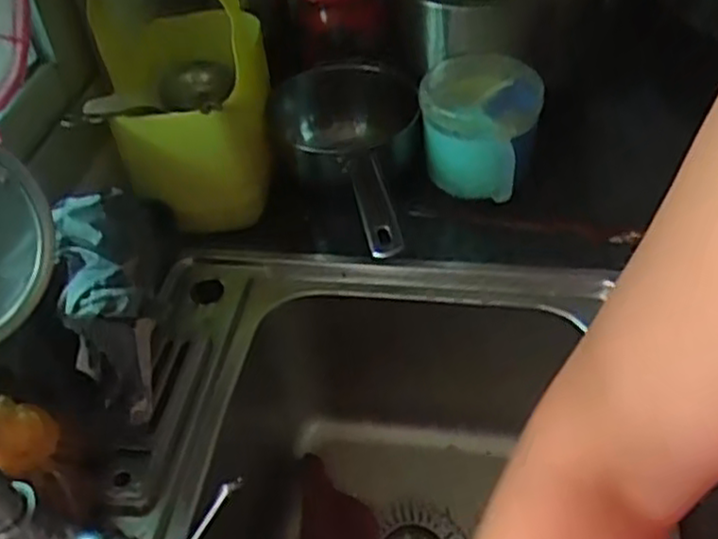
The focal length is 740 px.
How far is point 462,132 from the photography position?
2.204ft

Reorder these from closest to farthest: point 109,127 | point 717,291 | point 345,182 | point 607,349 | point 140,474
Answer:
1. point 717,291
2. point 607,349
3. point 140,474
4. point 109,127
5. point 345,182

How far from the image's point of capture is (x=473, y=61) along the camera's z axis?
2.409ft

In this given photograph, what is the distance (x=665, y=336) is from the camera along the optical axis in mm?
277

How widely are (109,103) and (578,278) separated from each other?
0.44 m

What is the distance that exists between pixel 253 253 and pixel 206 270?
4.7cm

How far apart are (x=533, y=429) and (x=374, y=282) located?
1.096 feet

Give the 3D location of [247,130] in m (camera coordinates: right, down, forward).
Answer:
(-0.096, -0.121, 0.642)

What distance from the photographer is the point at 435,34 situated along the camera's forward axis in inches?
29.14

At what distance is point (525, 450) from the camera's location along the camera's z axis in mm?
351

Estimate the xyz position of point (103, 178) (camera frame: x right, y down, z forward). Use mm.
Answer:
(-229, -82, 663)

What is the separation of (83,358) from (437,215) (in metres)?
0.36

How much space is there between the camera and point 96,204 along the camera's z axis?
53.2 cm

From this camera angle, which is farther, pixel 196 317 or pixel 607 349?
pixel 196 317

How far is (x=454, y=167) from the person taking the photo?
0.70 m

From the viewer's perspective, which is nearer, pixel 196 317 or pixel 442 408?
pixel 196 317

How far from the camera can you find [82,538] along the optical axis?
42.9 centimetres

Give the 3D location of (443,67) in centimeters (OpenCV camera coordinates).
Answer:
(8.3, -19.9, 73.0)

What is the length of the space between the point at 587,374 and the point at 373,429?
468mm

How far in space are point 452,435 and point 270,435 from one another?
7.39 inches

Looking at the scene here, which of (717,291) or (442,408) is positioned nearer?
(717,291)

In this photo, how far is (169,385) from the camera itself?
0.58 meters

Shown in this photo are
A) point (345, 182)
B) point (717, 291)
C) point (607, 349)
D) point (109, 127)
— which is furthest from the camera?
point (345, 182)
